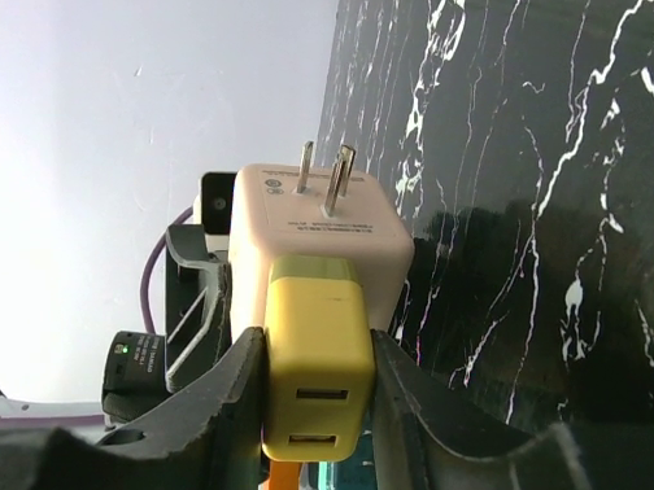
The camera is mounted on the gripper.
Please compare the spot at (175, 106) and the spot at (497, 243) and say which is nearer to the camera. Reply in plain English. The spot at (497, 243) is closer.
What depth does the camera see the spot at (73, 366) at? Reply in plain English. The depth is 84.3cm.
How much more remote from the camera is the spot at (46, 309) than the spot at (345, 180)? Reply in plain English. Looks like 64.3cm.
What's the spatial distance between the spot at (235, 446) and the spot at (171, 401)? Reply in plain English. It comes to 1.5cm.
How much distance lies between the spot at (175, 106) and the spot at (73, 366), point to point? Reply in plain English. It's about 46.5cm.
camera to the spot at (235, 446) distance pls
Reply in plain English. Around 9.3cm.
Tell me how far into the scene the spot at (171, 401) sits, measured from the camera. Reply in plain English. Its depth is about 9.2cm.
